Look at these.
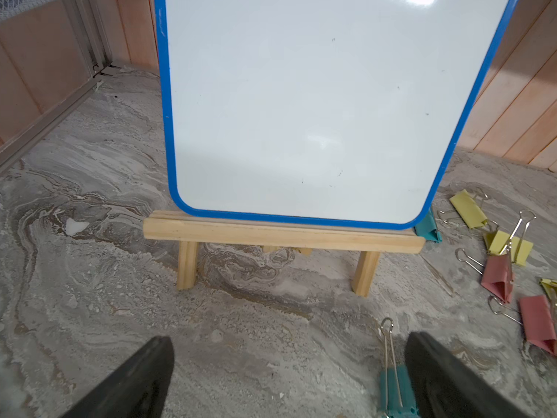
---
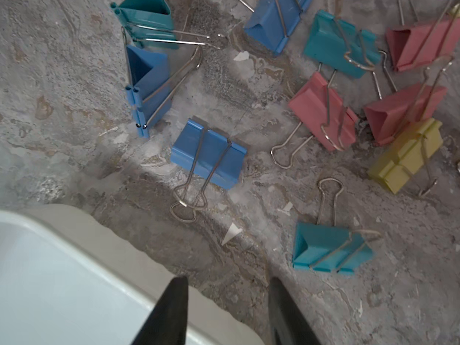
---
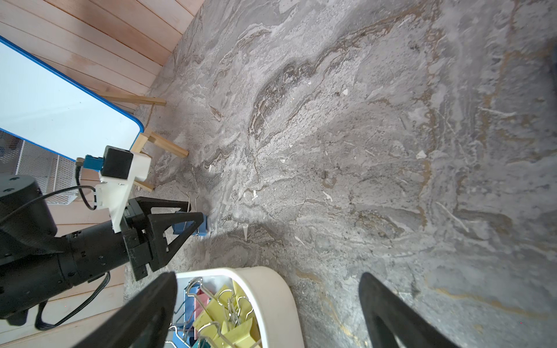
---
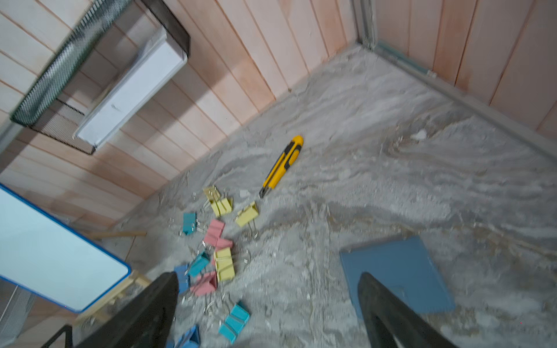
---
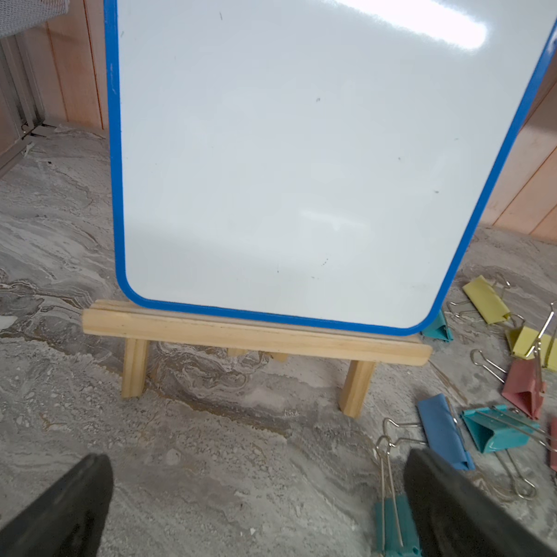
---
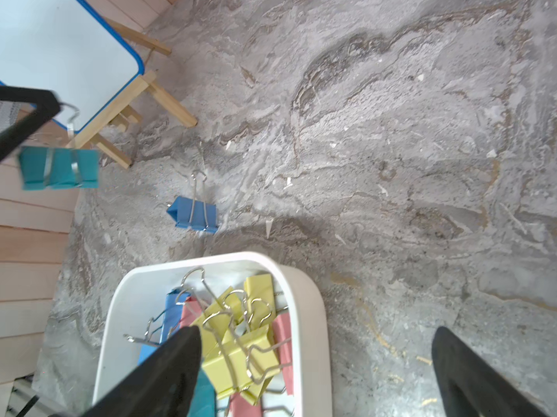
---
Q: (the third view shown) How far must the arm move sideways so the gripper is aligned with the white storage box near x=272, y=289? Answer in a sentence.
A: My estimate is 3 mm right.
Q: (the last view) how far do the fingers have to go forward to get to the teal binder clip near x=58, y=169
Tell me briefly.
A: 141 mm from the fingertips.
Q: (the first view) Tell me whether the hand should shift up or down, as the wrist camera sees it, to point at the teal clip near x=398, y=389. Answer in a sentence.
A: Move the hand down.
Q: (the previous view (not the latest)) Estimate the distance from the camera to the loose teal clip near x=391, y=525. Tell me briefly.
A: 200 mm, roughly.
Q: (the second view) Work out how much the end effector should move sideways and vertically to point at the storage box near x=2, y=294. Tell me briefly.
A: 165 mm left and 81 mm down.
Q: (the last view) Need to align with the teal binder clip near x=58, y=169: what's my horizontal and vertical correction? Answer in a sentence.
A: That's 218 mm left and 5 mm up.
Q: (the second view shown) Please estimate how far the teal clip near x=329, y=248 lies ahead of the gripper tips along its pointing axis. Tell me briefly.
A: 69 mm in the pointing direction.
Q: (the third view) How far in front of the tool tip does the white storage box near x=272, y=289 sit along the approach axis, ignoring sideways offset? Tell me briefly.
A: Estimated 54 mm.
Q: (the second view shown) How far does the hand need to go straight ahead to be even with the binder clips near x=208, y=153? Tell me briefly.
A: 98 mm more.
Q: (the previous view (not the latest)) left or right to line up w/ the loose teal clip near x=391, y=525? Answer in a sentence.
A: For the loose teal clip near x=391, y=525, it's right.
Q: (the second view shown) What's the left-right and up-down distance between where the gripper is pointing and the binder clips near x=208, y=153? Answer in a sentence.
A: Shift it 16 mm left and 4 mm up.
